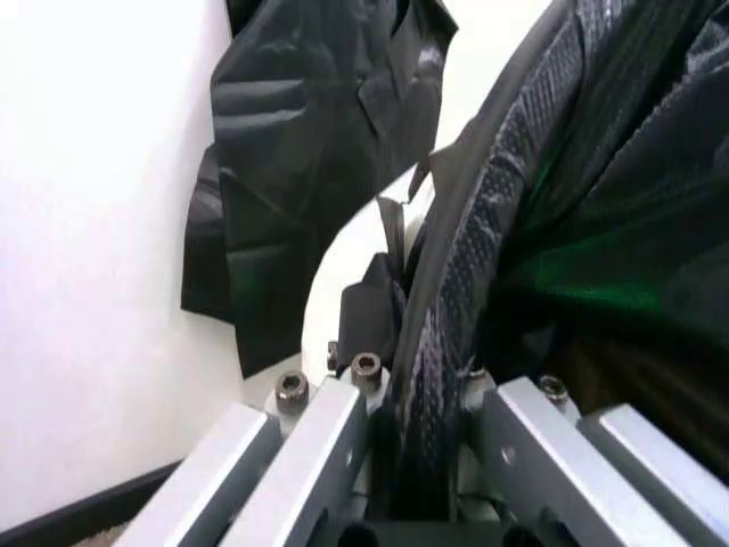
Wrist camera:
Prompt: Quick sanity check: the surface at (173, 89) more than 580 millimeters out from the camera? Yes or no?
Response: no

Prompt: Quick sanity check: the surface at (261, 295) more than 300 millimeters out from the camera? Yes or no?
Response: yes

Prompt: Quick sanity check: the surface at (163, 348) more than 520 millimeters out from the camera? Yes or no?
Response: no

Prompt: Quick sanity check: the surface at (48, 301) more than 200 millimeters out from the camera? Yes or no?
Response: yes

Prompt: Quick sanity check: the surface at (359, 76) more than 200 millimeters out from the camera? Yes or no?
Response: yes

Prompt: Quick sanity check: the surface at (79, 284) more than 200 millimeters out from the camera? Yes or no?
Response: yes

